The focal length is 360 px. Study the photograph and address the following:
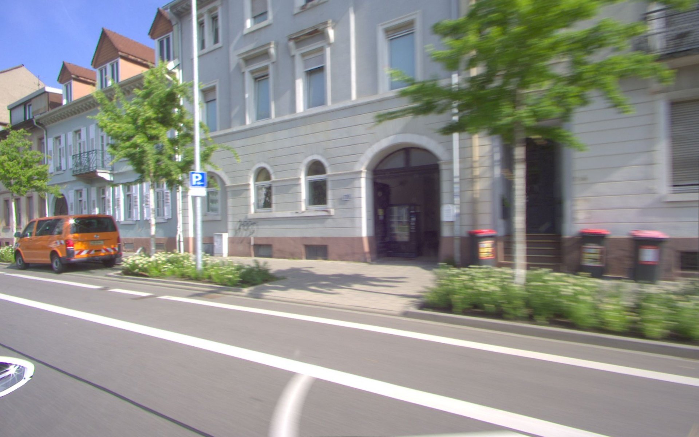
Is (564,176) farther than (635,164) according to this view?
Yes

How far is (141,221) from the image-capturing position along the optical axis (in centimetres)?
1871

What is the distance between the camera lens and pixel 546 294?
5.25 m

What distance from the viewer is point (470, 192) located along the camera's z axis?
33.1ft

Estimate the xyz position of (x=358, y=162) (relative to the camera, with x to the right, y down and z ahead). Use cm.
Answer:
(28, -202, 1196)

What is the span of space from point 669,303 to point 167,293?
9.64m

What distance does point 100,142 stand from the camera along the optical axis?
21.1 metres

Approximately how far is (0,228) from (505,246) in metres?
38.0

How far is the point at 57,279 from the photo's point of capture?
11.6 m

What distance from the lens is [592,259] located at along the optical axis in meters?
8.12

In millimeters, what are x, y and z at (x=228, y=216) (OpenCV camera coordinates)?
(-5173, -367, 15277)

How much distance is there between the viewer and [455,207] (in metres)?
10.2

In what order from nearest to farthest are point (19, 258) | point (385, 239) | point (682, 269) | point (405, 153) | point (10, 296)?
1. point (682, 269)
2. point (10, 296)
3. point (405, 153)
4. point (385, 239)
5. point (19, 258)

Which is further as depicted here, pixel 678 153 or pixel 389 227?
pixel 389 227

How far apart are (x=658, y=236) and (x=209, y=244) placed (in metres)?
15.5

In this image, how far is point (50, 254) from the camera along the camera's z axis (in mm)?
12838

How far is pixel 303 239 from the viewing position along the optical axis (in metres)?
13.1

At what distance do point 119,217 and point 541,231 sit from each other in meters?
20.5

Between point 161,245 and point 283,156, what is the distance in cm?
878

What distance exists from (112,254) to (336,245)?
8.45 m

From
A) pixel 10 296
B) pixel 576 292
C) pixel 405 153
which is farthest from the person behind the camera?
pixel 405 153

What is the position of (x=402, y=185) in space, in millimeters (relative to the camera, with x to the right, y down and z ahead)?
(2237, -1609, 15104)

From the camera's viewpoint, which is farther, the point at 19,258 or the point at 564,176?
the point at 19,258
